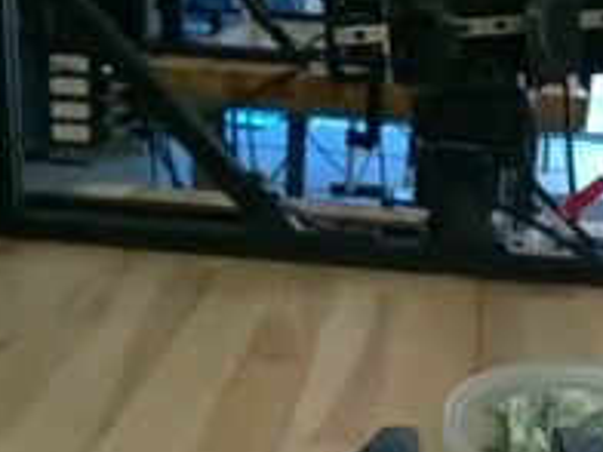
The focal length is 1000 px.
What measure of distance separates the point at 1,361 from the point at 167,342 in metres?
0.093

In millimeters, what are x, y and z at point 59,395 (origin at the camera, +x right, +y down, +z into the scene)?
(-125, 90, 539)

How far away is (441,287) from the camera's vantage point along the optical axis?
0.727 m

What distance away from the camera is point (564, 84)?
565 millimetres

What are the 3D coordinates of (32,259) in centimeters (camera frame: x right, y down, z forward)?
(-19.1, 2.6, 75.0)

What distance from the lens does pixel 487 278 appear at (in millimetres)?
747

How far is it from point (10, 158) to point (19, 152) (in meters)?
0.012

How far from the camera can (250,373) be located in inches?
22.52

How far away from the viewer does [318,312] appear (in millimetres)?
669

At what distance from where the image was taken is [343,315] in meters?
0.664

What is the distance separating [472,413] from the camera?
1.163ft

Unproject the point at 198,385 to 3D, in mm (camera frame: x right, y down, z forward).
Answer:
(-55, 88, 552)

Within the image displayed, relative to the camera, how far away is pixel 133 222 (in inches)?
31.43

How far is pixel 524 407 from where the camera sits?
366 mm
